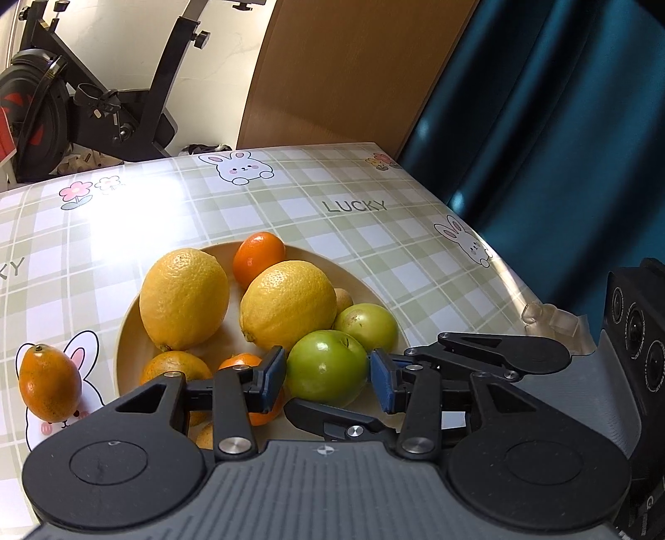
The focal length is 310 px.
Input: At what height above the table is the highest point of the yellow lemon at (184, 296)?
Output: The top of the yellow lemon at (184, 296) is 0.057 m above the table.
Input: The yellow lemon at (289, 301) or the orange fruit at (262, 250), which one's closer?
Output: Measured from the camera, the closer of the orange fruit at (262, 250) and the yellow lemon at (289, 301) is the yellow lemon.
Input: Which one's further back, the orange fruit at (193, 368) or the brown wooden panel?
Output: Of the orange fruit at (193, 368) and the brown wooden panel, the more distant from the viewpoint is the brown wooden panel.
